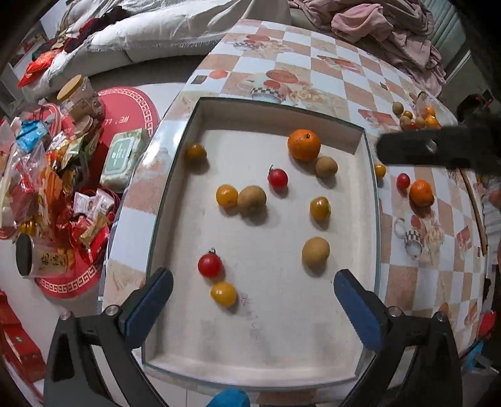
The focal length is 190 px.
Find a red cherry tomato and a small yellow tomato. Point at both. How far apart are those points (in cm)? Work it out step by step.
Red cherry tomato: pixel (278, 177), depth ≈ 18.4 cm
Small yellow tomato: pixel (379, 170), depth ≈ 20.1 cm
Offset in the image plane ≈ 13.7 cm
Depth offset = 20.1 - 18.4 = 1.7 cm
Total distance = √(offset in the image plane² + depth offset²) = √(13.7² + 1.7²) = 13.8 cm
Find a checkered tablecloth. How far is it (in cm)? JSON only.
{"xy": [326, 72], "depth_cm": 27.2}
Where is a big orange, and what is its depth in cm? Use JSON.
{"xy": [304, 145], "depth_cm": 18.5}
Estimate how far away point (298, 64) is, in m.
0.271
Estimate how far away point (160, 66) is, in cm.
96.6
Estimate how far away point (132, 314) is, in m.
0.062
